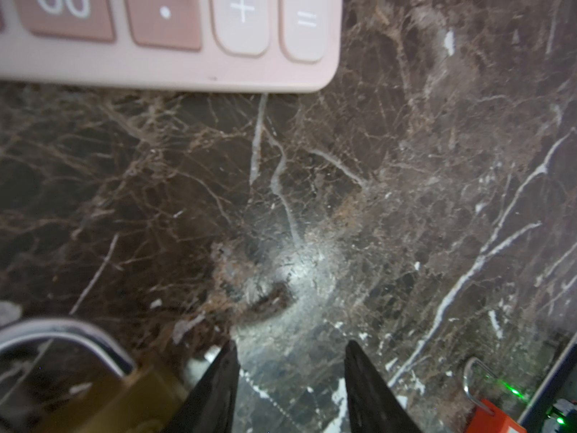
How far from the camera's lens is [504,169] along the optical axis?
0.176m

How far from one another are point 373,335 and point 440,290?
61mm

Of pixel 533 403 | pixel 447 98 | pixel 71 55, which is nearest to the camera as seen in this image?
pixel 71 55

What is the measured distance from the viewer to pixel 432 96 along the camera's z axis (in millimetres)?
134

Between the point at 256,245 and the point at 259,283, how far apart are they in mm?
16

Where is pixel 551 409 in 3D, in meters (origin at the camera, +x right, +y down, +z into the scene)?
(0.294, 0.200, 0.269)

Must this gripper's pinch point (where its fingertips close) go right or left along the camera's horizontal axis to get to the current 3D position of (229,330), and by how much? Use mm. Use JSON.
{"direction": "left", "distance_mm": 25}

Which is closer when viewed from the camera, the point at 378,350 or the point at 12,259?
the point at 12,259

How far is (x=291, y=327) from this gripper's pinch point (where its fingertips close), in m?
0.023

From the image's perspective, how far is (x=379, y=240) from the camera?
13.3 cm

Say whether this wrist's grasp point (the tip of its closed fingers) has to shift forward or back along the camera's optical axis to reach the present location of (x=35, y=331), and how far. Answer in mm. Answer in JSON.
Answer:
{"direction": "back", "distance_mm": 27}

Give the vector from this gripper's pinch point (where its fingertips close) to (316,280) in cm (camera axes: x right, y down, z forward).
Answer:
(1.4, -2.1, 2.5)

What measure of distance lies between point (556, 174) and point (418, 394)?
213mm

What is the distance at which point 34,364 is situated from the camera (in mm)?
78

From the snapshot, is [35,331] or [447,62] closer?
[35,331]

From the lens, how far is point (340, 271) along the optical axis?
0.125m

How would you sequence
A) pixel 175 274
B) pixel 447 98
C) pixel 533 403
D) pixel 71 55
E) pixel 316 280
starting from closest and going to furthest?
pixel 71 55 < pixel 175 274 < pixel 316 280 < pixel 447 98 < pixel 533 403

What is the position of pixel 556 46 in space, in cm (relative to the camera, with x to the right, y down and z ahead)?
(20.1, -11.9, 18.1)

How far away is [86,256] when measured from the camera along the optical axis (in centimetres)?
7.9

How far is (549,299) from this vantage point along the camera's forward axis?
0.248m

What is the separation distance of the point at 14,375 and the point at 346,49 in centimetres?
16.4

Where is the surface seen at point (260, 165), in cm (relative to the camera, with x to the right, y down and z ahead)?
(-1.1, -2.0, 9.9)

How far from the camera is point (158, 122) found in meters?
0.082

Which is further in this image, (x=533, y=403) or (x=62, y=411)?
(x=533, y=403)

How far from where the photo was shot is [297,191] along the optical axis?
0.108m

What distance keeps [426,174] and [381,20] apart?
0.079 meters

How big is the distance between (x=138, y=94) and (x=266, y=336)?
10.3 centimetres
